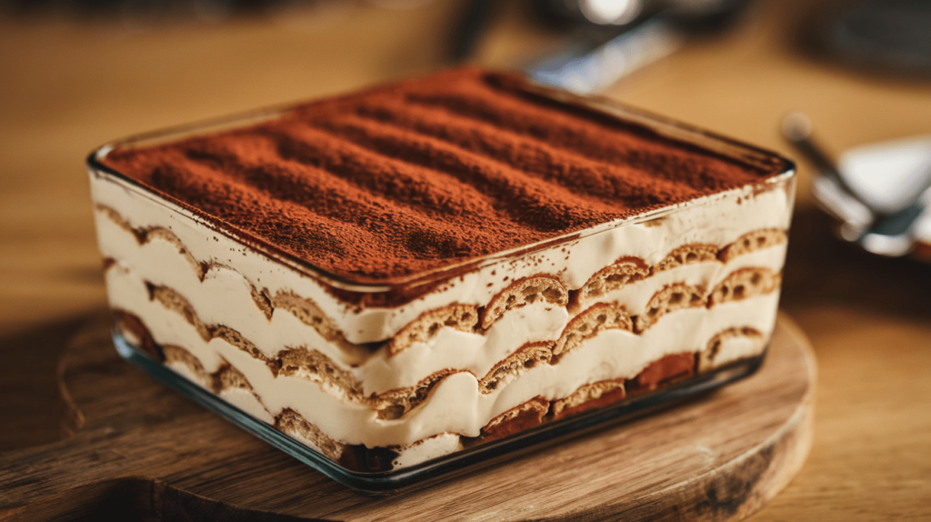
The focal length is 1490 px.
the glass baking dish real-world length (centimeters) = 22.0
